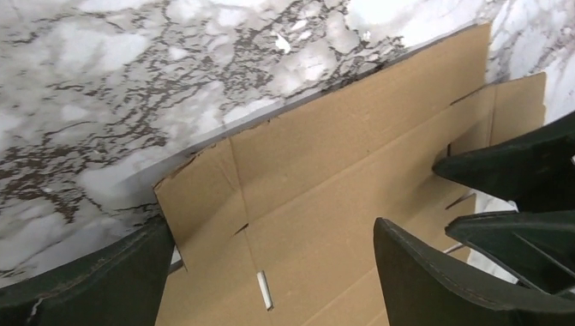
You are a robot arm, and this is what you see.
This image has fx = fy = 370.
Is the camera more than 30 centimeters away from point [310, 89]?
no
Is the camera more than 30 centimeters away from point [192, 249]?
no
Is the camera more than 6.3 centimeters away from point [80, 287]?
yes
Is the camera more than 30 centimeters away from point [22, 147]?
no
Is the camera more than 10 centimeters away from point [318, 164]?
yes
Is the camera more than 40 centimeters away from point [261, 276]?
no
